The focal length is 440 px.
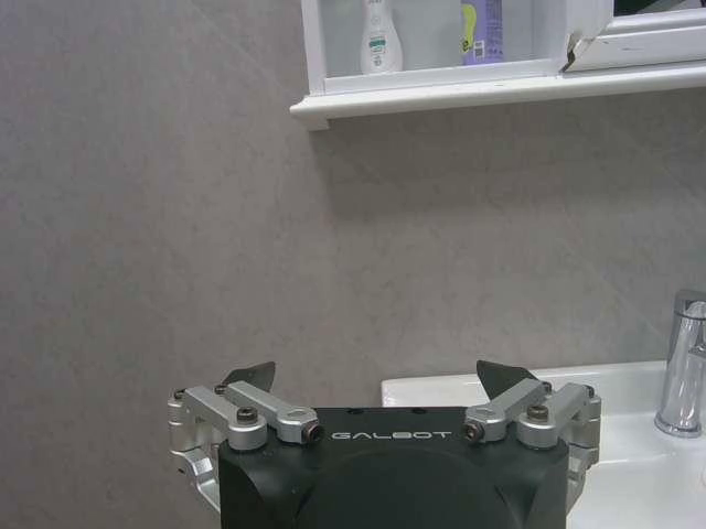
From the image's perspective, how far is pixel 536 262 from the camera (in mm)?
653

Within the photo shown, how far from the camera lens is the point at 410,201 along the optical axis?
2.103 feet

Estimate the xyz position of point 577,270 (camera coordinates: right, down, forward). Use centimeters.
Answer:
(33.2, 0.1, 64.6)

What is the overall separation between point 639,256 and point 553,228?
134 millimetres

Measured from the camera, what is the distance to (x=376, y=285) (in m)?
0.658

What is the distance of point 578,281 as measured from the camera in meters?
0.646

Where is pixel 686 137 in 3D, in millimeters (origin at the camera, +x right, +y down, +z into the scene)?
(468, -187, 609)

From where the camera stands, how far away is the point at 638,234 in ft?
2.093

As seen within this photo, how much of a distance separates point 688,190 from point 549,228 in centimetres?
20.3

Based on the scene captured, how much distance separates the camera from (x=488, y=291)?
0.662 m

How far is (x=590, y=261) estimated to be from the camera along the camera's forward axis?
2.111 ft

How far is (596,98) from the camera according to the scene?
55.7 centimetres

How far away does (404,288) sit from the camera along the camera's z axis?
66.2cm

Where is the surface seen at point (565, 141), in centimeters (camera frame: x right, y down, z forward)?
(30.0, -18.2, 61.6)

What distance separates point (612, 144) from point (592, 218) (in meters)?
0.106

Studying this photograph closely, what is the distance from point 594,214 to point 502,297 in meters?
0.178

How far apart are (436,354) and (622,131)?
417 mm
